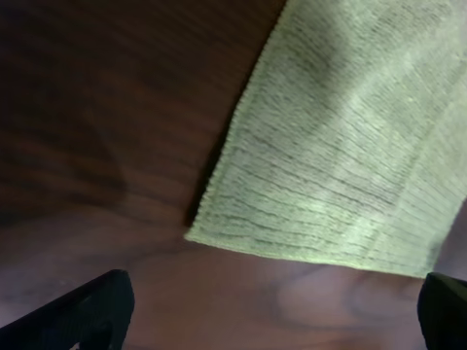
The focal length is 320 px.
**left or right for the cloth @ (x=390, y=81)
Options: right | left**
right

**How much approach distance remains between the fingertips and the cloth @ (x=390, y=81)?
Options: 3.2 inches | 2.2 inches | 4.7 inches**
4.7 inches

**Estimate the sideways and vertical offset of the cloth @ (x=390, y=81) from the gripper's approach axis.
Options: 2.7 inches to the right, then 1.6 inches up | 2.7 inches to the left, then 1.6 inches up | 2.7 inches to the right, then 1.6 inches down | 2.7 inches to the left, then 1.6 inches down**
2.7 inches to the right, then 1.6 inches up

